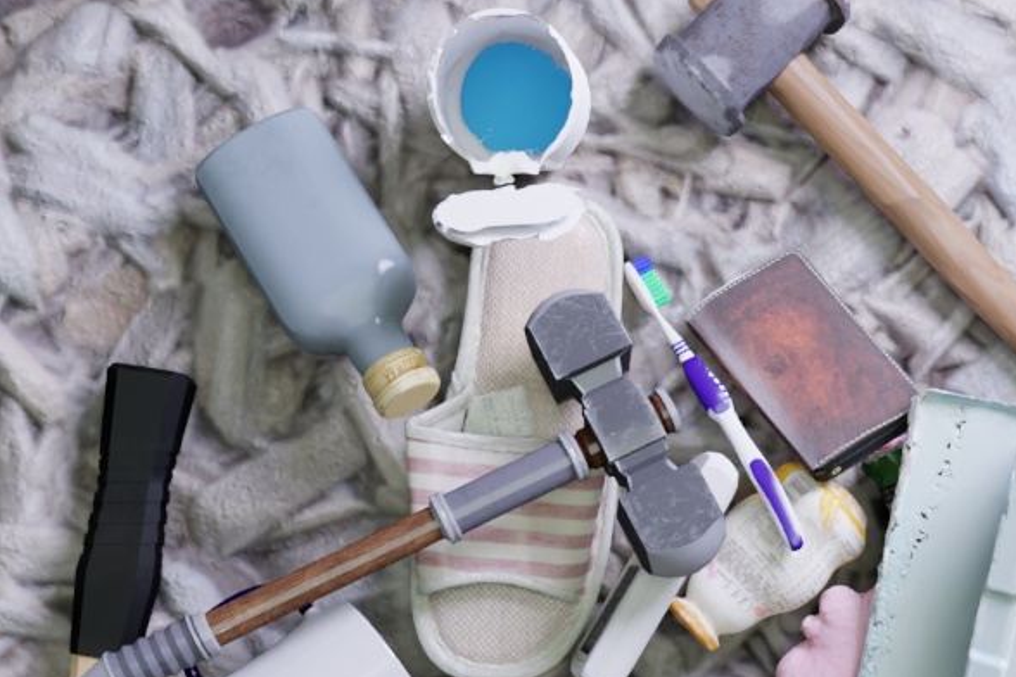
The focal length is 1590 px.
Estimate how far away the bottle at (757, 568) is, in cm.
83.0
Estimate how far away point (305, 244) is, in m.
0.771
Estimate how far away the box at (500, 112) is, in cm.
77.1
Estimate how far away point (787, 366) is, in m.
0.809
